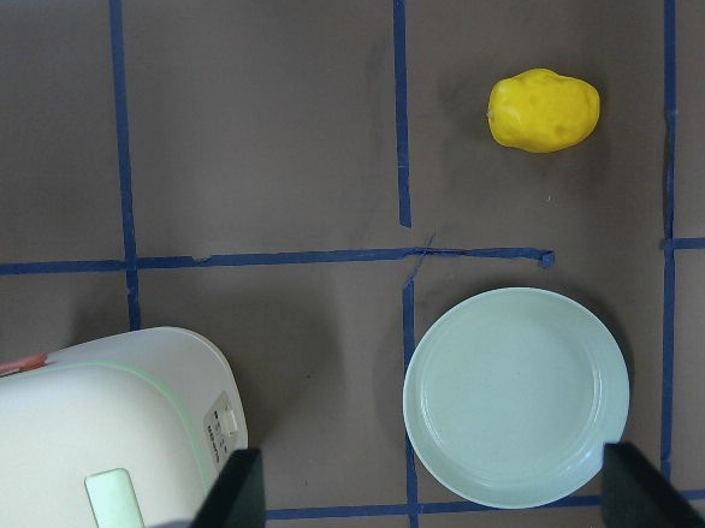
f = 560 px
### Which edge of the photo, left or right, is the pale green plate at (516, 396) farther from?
Left.

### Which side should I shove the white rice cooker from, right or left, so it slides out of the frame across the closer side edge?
Right.

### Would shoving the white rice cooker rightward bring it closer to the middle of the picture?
Yes.

